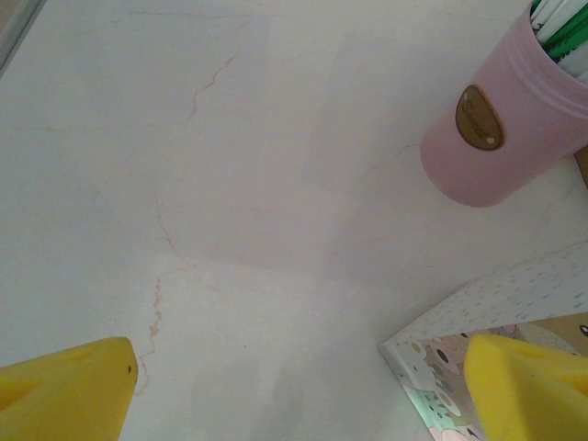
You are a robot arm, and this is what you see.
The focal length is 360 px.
Q1. For this image, determine the depth of point (231,377). Give it in mm. No need to be exact. Answer in a sentence.
A1. The distance from the camera to point (231,377) is 268 millimetres.

Q2. how far away is point (339,277) from the camera in this shot
Give it in mm. No need to be exact. Answer in a sentence.
A2. The camera's distance to point (339,277) comes out to 309 millimetres.

Q3. How far back from the lens is the pink pot @ (496,138) in mm? No need to be exact. Answer in a sentence.
A3. By my estimate, the pink pot @ (496,138) is 278 millimetres from the camera.

